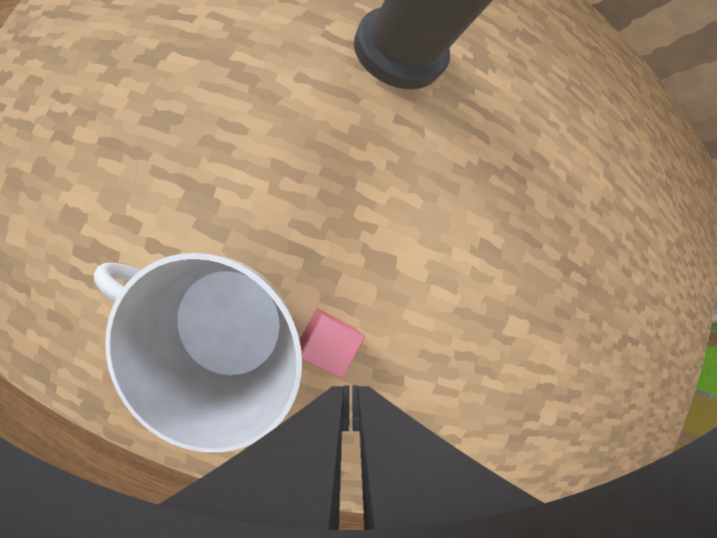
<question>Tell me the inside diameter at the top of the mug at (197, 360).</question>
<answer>about 9.4cm</answer>
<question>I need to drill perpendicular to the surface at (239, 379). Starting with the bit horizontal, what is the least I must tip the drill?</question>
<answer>about 11°</answer>
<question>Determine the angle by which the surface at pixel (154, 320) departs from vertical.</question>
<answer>about 5°</answer>
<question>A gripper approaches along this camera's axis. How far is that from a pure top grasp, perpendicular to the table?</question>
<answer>about 14°</answer>
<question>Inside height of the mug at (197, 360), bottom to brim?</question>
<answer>about 9.8cm</answer>
